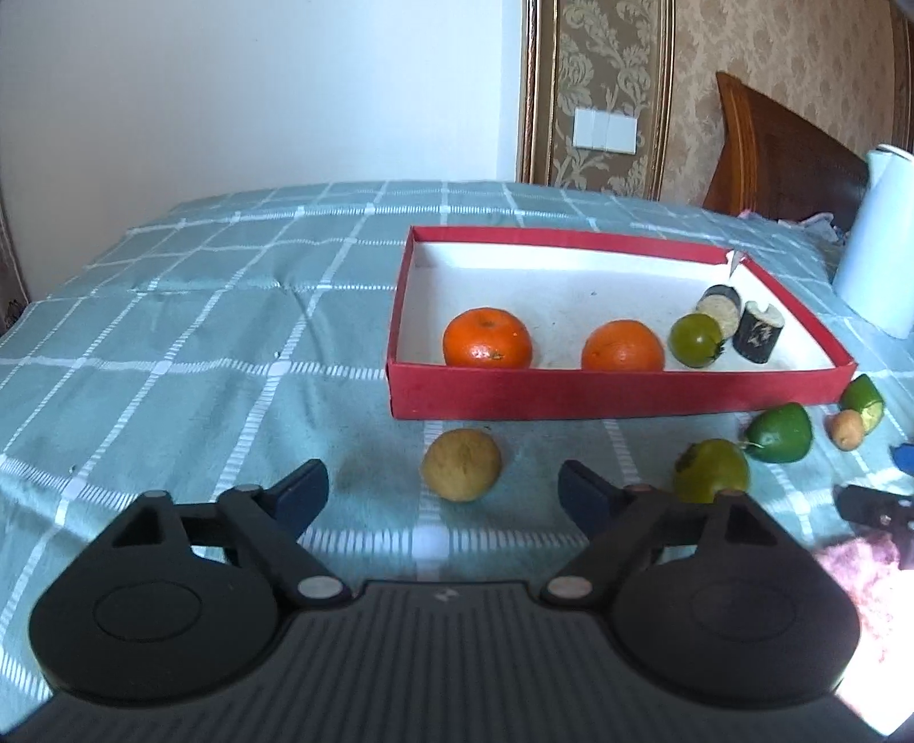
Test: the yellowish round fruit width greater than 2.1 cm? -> Yes.
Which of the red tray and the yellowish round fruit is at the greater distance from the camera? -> The red tray.
